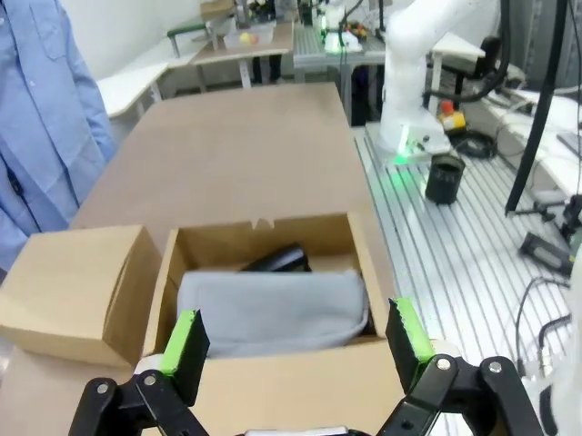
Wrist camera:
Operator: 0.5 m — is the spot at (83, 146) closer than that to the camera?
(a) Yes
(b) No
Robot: b
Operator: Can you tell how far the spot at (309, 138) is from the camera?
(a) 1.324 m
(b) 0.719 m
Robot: b
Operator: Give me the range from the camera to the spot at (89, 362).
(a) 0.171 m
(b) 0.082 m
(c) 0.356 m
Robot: c
